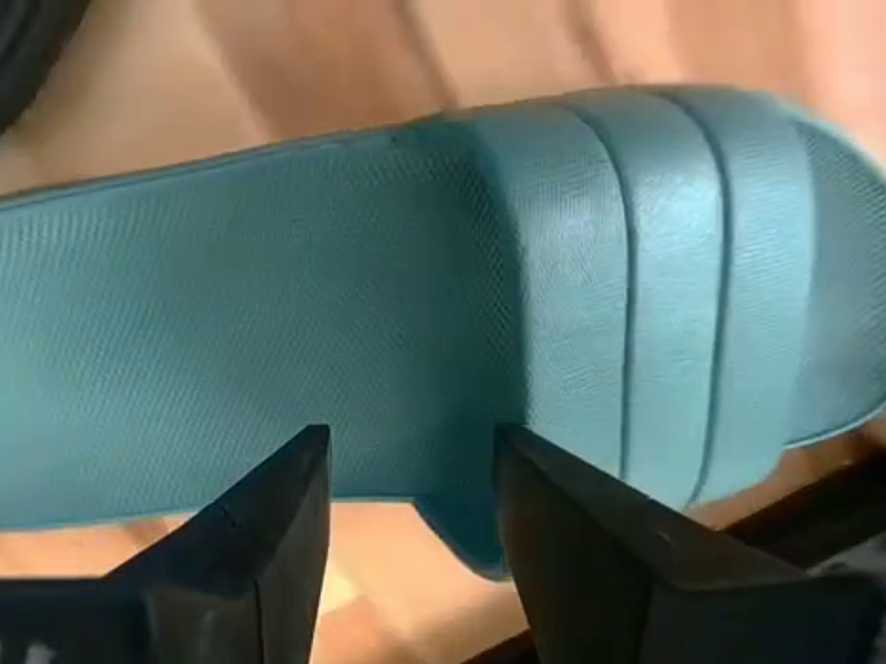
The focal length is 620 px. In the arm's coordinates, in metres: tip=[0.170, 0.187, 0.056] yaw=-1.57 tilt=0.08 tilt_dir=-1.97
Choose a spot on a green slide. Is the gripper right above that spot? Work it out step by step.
Green slide: pixel (609, 266)
Spot straight below the gripper: (397, 365)
Error right in the picture ≈ 0.038 m
Error up in the picture ≈ 0.028 m
Picture right, in the arm's axes = (cos(yaw), sin(yaw)) = (cos(-1.57), sin(-1.57)) = (0.001, -1.000)
Picture up, in the arm's axes = (-sin(yaw), cos(yaw)) = (1.000, 0.001)
Move = error right * picture right + error up * picture up = 0.038 * (0.001, -1.000) + 0.028 * (1.000, 0.001) = (0.028, -0.038) m
New position = tip + move = (0.170, 0.187) + (0.028, -0.038) = (0.198, 0.149) m
Length of the move = sqrt(0.028^2 + (-0.038)^2) = 0.047 m
Lined up (within 0.02 m)? 0.047 >= 0.02, so no
